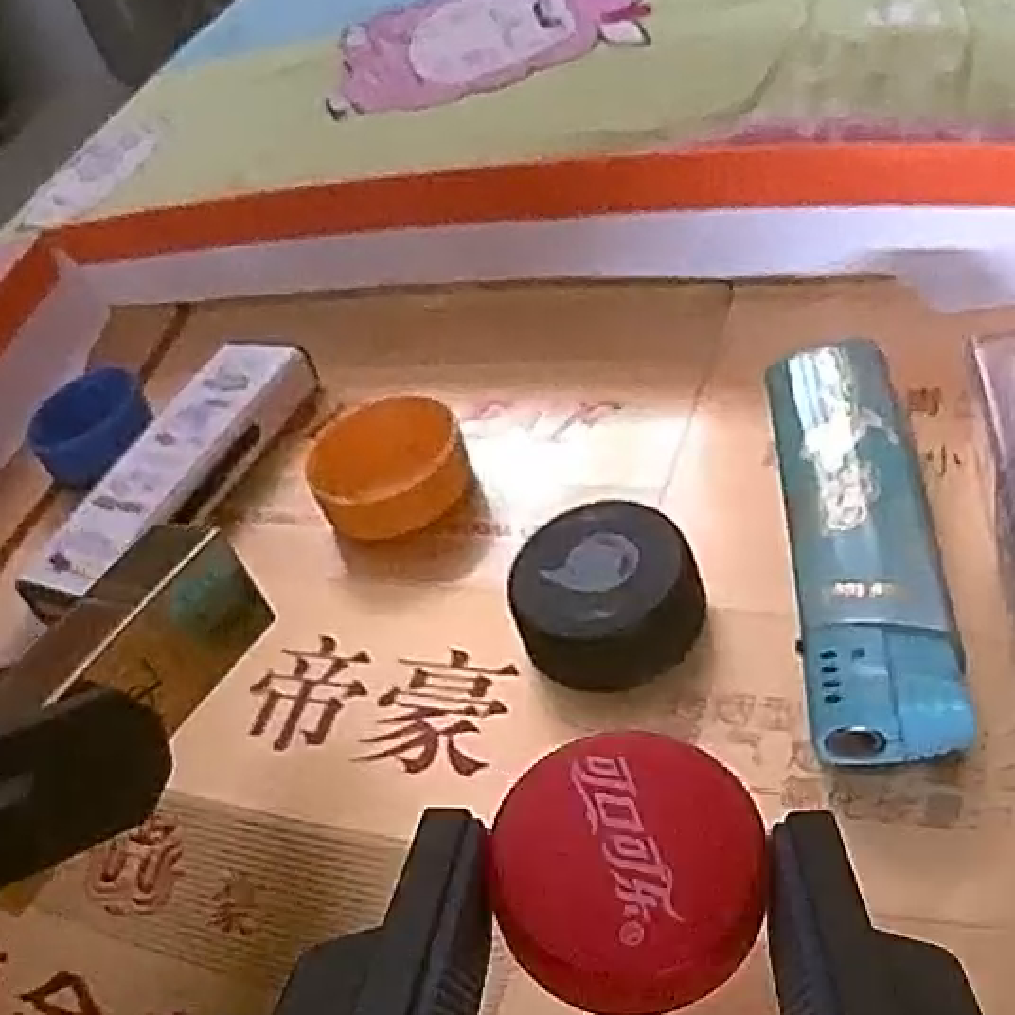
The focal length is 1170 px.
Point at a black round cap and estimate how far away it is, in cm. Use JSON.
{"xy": [612, 606], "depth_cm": 17.4}
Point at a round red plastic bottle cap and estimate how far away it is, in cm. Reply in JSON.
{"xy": [622, 847], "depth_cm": 11.5}
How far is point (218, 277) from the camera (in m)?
0.28
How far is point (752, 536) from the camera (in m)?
0.19
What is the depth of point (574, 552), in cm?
18.2
